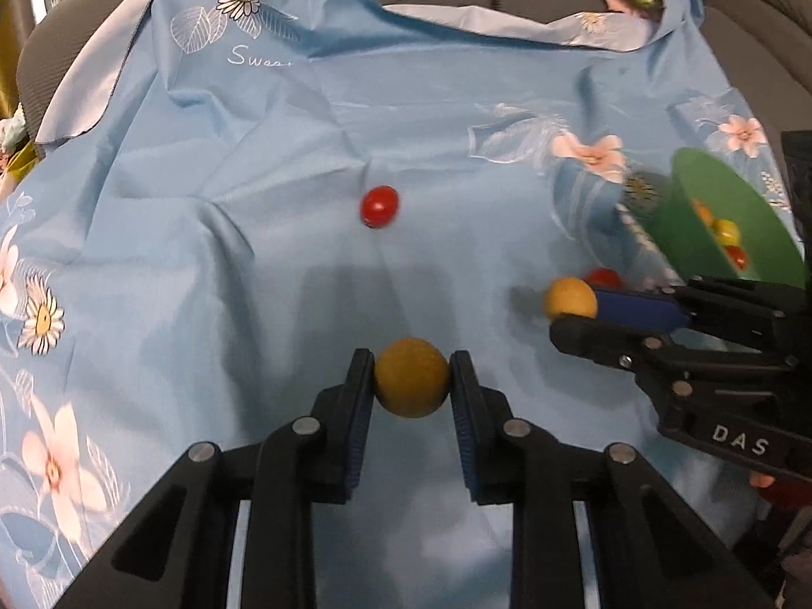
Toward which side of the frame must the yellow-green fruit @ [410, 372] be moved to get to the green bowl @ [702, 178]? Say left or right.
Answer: right
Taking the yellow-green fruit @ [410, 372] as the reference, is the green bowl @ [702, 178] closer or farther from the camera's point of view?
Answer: farther
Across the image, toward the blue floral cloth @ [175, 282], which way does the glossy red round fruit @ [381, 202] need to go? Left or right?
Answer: left
